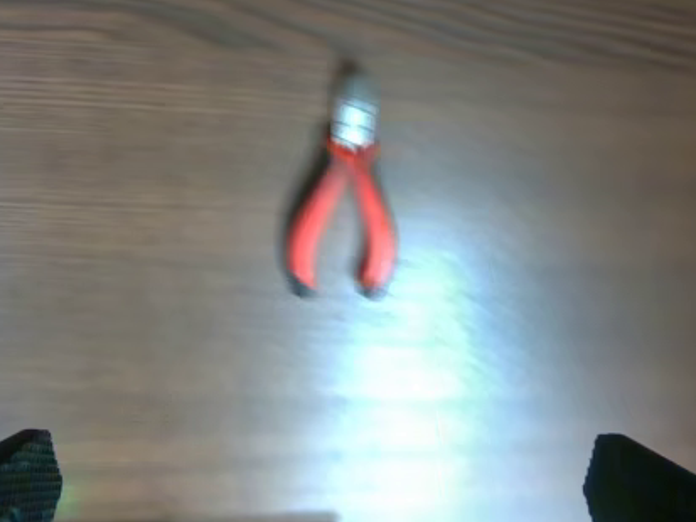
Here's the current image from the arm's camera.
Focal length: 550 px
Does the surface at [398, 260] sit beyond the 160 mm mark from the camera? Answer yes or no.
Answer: Yes
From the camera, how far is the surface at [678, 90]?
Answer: About 26.8 cm from the camera.
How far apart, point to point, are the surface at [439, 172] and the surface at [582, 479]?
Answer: Roughly 26.3 cm in a straight line.
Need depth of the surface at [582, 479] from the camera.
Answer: It's roughly 39.3 cm from the lens.
